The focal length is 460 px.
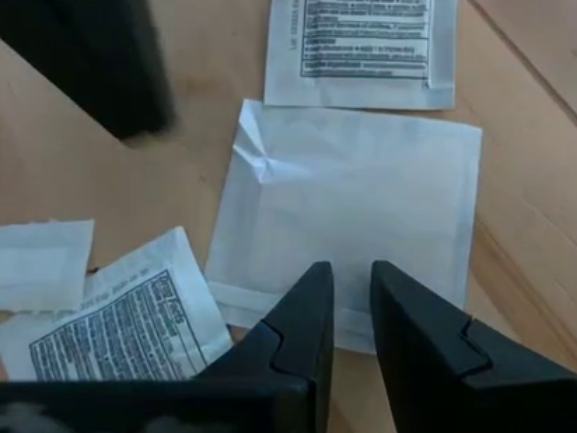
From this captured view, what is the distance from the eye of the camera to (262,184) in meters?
0.12

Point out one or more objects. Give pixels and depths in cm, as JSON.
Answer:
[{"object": "plain white square packet", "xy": [349, 212], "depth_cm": 11.5}]

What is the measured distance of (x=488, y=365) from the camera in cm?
5.9

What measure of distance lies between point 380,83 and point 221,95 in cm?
4.4

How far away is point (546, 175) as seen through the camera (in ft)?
0.35

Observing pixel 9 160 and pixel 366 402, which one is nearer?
pixel 366 402

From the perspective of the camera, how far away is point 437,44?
119mm

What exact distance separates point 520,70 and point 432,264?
56 mm

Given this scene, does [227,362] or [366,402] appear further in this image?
[366,402]

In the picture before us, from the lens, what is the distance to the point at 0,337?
124 millimetres

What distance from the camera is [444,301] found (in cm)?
8.1

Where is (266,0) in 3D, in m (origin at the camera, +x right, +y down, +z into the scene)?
(-0.006, -0.063, 0.132)

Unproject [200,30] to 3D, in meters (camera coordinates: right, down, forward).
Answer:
(-0.025, -0.054, 0.133)

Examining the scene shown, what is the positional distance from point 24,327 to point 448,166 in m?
0.12

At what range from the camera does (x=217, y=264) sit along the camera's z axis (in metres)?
0.12

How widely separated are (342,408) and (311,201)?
0.164 ft

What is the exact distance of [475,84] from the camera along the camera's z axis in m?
0.12

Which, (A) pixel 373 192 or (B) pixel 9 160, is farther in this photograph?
(B) pixel 9 160
